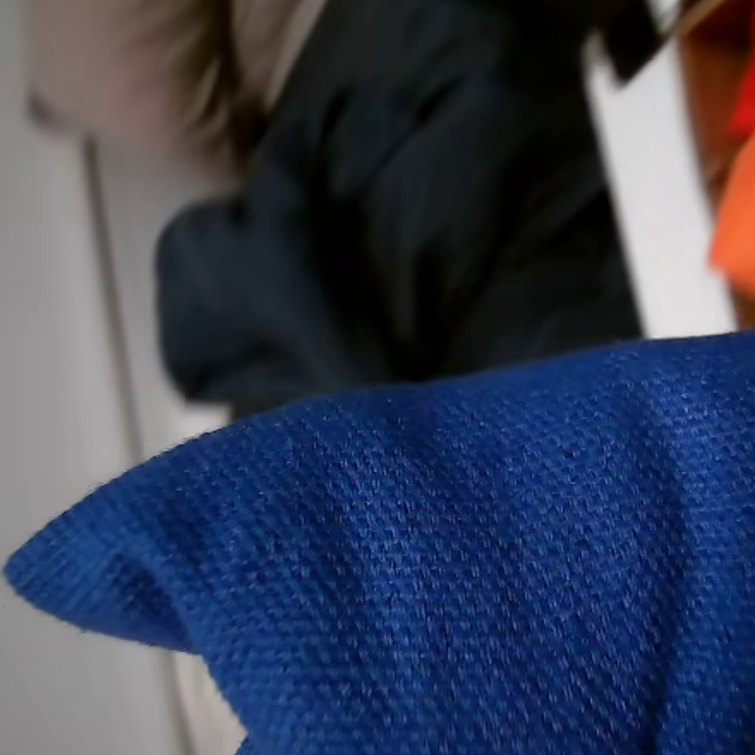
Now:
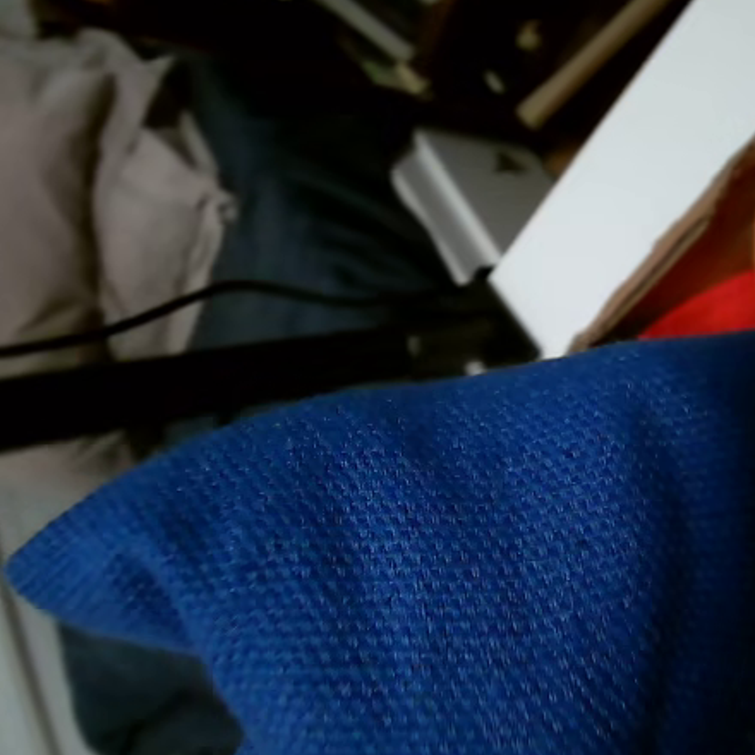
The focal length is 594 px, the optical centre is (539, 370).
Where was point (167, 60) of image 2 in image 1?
out of view
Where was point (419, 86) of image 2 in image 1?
out of view
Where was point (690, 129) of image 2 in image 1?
out of view
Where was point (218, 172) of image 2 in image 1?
out of view
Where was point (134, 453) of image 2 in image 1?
[237, 154]
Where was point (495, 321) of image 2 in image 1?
[625, 6]
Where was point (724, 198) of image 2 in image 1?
out of view
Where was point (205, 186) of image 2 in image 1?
out of view
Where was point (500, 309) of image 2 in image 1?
out of view
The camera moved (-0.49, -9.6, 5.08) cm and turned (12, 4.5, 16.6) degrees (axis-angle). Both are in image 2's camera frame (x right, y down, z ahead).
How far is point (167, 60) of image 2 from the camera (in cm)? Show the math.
In image 1: out of view, so can't triangulate
Depth by eye ≈ 63.5 cm
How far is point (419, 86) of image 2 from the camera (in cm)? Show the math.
In image 1: out of view, so can't triangulate
Depth by eye ≈ 51.9 cm
